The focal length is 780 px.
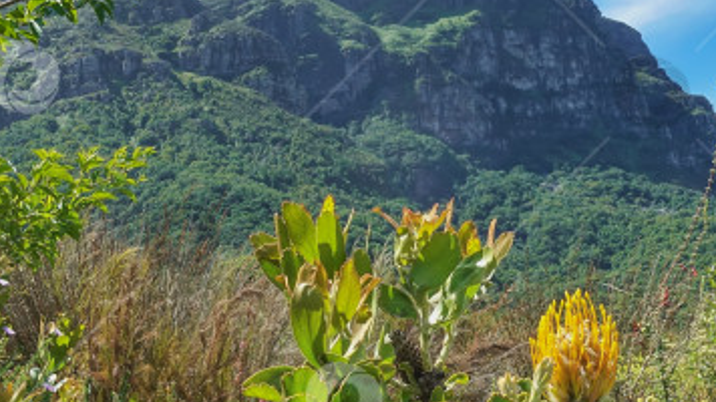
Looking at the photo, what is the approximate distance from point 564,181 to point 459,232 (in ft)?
238

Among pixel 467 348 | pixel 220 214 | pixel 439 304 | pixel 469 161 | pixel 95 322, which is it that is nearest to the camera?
pixel 439 304

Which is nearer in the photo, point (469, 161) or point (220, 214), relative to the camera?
point (220, 214)

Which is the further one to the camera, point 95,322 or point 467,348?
point 467,348

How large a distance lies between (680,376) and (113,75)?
61964 mm

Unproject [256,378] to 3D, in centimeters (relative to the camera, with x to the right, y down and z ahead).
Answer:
(-8, 14, 62)

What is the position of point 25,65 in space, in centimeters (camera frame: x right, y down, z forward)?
(-2113, -851, 5472)

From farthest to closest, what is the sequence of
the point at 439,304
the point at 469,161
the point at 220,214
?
the point at 469,161
the point at 220,214
the point at 439,304

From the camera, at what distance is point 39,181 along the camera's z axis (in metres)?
2.31

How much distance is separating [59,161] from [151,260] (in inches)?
115

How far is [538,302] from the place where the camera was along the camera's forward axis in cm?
613

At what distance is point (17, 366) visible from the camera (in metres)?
3.26

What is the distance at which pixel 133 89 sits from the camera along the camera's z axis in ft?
197

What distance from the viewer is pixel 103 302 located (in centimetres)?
376

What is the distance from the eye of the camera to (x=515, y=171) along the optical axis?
77.6 metres

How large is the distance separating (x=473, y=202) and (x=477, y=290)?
6367 centimetres

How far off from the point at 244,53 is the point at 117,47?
16.3 metres

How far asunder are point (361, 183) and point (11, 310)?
55.1m

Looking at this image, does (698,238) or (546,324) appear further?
(698,238)

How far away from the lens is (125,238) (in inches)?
265

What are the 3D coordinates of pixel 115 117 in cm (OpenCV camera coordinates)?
(-1569, -529, 5483)

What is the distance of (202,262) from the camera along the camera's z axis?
228 inches

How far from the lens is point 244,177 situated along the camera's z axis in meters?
49.6
